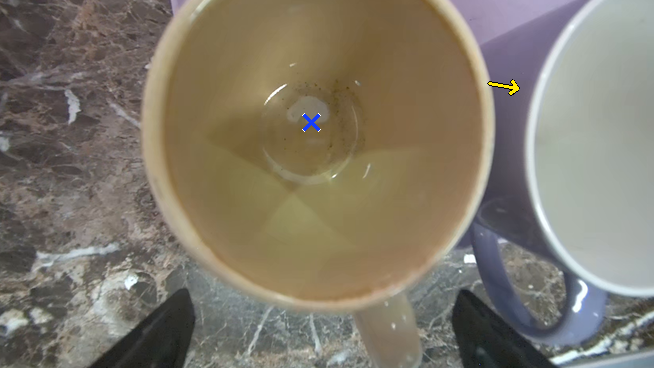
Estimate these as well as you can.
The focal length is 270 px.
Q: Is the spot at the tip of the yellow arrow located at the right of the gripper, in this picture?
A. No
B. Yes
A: B
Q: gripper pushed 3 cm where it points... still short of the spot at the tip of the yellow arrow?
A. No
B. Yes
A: A
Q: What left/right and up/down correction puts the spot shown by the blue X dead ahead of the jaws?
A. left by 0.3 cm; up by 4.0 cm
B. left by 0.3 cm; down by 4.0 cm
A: A
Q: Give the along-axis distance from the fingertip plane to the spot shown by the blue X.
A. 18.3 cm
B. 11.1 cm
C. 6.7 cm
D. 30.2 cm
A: C
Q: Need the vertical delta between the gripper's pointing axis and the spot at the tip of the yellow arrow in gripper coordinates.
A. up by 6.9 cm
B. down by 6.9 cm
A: A
